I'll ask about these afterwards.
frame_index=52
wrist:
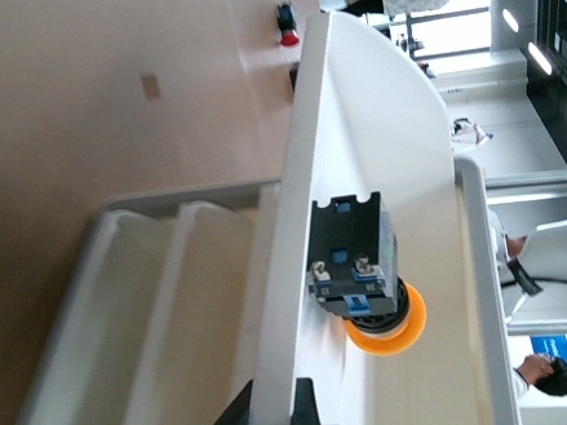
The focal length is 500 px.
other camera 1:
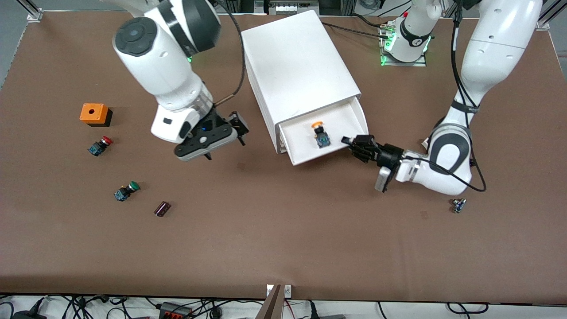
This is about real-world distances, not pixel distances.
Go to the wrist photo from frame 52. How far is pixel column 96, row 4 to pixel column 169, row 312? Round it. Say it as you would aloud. Twenty-seven centimetres.
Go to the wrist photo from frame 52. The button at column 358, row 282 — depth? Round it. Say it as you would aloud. Nineteen centimetres.
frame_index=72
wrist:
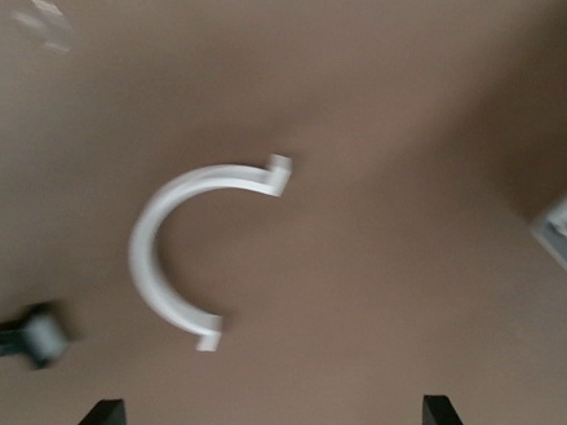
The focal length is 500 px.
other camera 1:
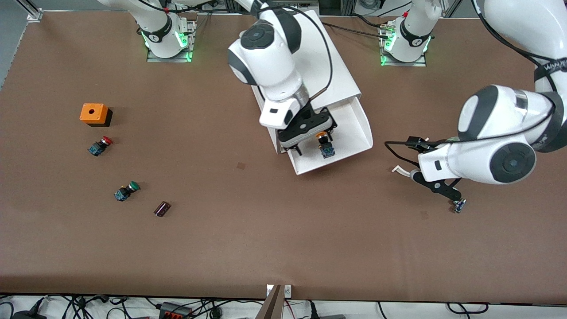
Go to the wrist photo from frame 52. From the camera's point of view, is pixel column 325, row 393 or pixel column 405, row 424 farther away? Pixel column 405, row 424.
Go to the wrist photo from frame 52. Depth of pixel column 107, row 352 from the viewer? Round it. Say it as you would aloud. Thirty-four centimetres.
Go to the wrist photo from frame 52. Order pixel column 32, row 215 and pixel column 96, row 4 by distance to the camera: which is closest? Pixel column 32, row 215.
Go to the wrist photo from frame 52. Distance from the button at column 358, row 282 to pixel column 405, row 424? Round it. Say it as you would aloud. Twelve centimetres.
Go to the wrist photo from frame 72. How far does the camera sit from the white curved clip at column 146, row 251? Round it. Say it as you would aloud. Forty-three centimetres.
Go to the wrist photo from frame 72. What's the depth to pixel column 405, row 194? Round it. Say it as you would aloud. Forty-three centimetres.
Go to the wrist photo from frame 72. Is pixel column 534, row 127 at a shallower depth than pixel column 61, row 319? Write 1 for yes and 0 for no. 1
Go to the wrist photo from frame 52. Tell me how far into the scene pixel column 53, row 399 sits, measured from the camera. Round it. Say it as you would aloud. Thirty-two centimetres.
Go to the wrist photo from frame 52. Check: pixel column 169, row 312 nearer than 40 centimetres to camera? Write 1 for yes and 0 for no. 1
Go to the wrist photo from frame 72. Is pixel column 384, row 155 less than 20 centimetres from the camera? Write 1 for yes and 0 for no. 0
